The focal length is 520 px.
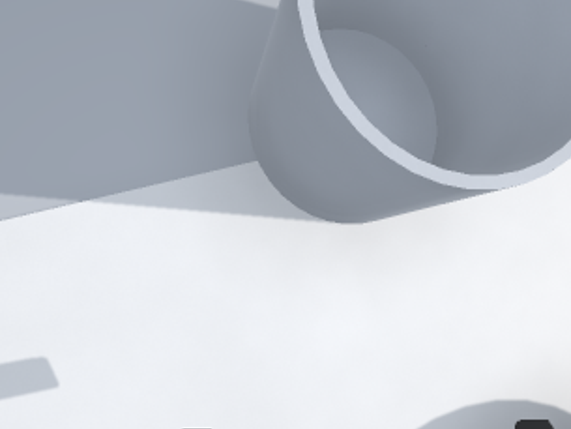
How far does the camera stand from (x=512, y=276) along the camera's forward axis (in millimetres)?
205

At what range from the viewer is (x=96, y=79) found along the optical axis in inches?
7.42

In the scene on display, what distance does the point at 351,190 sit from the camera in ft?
0.445

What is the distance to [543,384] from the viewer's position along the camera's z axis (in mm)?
203

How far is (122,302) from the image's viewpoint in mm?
181

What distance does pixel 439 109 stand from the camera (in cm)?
19.8

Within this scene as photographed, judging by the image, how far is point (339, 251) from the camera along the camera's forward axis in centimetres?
19.5
